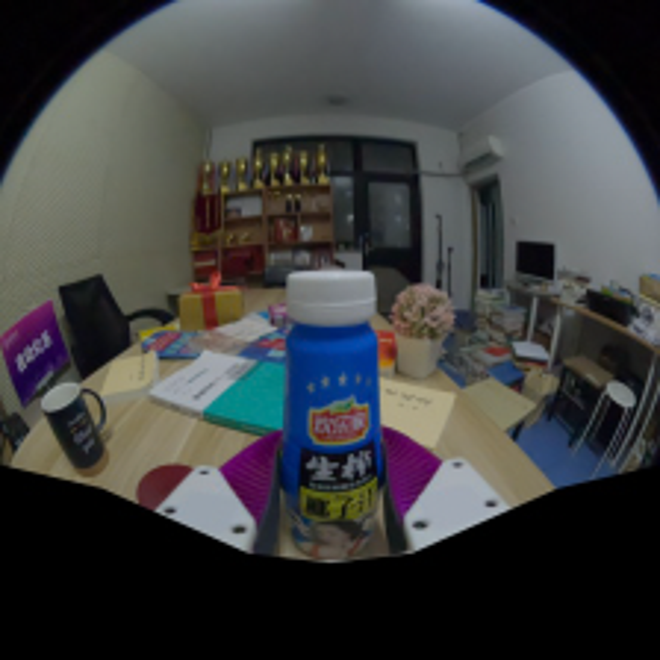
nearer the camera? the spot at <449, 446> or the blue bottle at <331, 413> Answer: the blue bottle at <331, 413>
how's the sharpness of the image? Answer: Soft and low-res
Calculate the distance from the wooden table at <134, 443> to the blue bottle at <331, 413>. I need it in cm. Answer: 33.7 cm
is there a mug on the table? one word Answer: Yes
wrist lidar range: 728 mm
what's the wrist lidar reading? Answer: The wrist lidar reads 728 mm.
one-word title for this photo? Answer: Office
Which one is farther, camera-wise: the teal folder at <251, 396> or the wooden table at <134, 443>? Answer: the teal folder
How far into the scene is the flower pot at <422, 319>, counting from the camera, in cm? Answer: 41.5 cm
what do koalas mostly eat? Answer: Eucalyptus leaves
